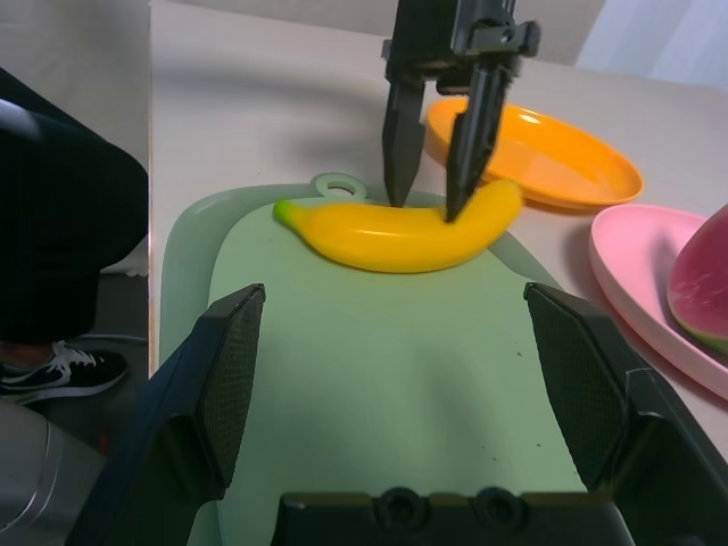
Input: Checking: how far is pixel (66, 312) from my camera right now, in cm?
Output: 76.3 cm
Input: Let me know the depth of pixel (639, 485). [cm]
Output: 8.0 cm
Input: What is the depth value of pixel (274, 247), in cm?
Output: 24.8 cm
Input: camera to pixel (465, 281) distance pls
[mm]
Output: 258 mm
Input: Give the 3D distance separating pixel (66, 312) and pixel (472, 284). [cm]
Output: 76.2 cm
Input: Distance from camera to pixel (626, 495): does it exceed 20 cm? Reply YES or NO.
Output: NO
